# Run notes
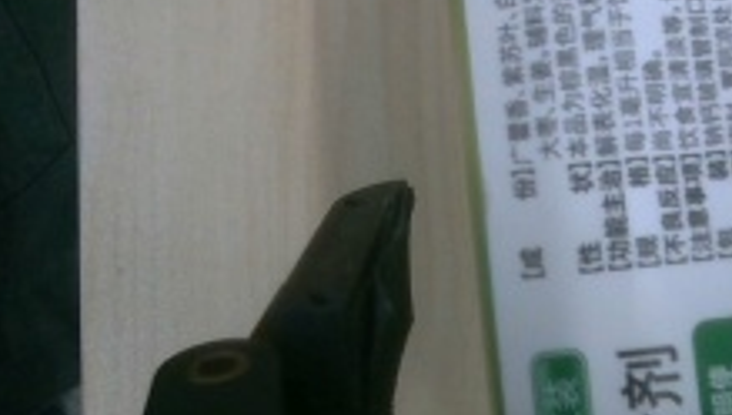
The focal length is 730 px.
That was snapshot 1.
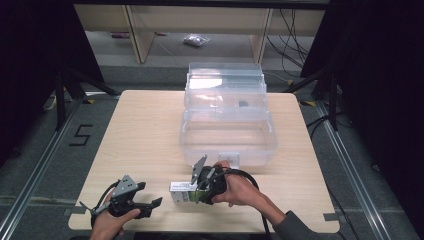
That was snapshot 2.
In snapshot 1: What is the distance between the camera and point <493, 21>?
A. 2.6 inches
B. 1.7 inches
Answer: A
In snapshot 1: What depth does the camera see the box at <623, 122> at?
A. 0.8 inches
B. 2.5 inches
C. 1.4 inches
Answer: B
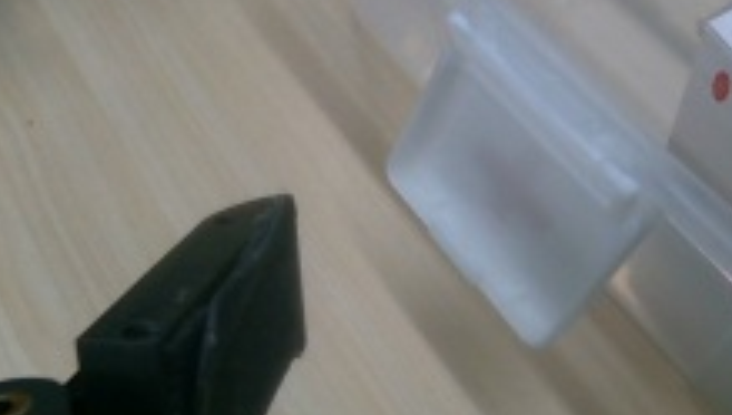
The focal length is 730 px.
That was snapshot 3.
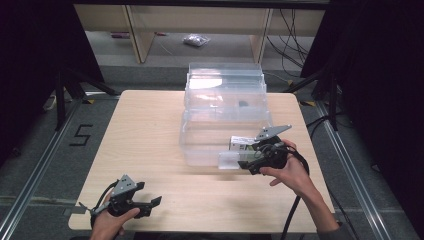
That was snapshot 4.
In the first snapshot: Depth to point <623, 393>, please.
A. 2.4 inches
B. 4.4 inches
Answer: A
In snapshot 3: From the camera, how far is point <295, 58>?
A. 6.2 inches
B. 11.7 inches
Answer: B
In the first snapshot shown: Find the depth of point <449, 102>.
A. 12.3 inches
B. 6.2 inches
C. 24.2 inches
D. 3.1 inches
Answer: B
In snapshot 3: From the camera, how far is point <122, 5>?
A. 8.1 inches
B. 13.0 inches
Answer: B
